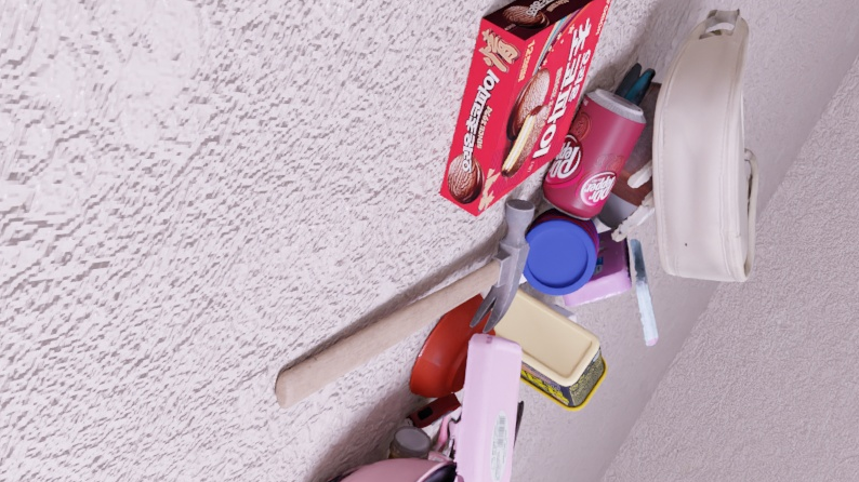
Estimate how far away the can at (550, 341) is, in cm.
109.0
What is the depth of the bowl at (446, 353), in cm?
99.9
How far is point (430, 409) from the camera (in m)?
1.030
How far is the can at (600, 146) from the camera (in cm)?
95.7
